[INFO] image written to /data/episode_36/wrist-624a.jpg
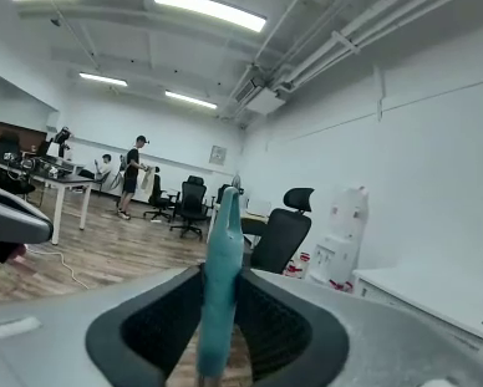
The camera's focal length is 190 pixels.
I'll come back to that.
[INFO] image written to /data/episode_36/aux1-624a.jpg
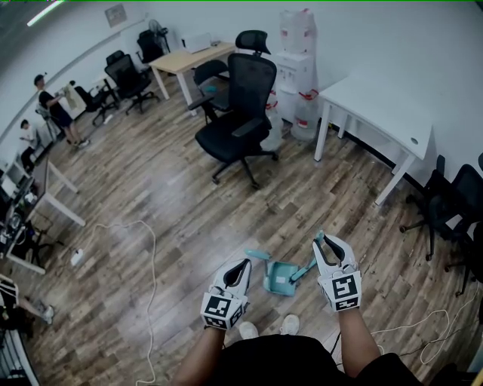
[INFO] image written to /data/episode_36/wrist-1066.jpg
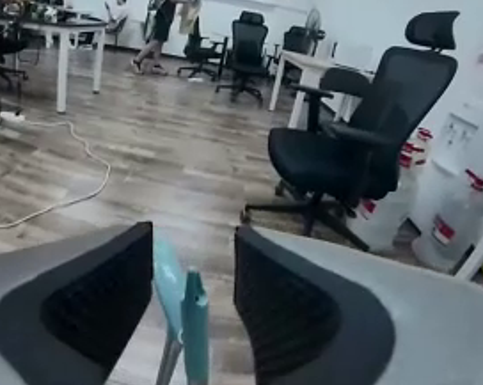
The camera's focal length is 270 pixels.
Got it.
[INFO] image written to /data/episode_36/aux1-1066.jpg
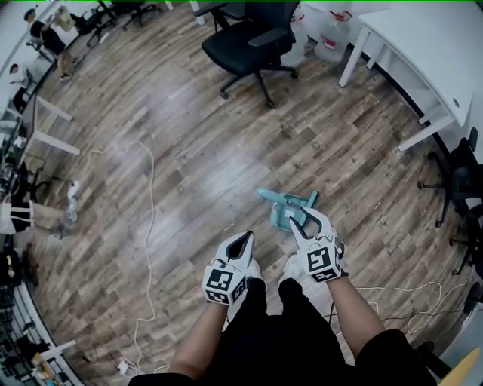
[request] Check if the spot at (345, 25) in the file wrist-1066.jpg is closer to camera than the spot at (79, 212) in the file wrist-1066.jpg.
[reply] no
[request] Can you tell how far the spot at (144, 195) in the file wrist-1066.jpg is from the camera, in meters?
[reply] 1.40
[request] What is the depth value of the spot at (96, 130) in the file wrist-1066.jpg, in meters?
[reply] 1.79
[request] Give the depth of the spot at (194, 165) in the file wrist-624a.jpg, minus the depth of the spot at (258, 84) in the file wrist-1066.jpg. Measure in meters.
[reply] 0.98
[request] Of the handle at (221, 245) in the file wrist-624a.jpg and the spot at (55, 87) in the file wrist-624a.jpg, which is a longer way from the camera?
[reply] spot at (55, 87) in the file wrist-624a.jpg
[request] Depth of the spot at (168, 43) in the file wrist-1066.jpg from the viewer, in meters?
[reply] 4.43
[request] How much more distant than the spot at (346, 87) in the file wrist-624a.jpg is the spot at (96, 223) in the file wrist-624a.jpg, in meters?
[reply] 0.51
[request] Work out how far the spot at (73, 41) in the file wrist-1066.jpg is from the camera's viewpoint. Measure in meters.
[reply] 3.88
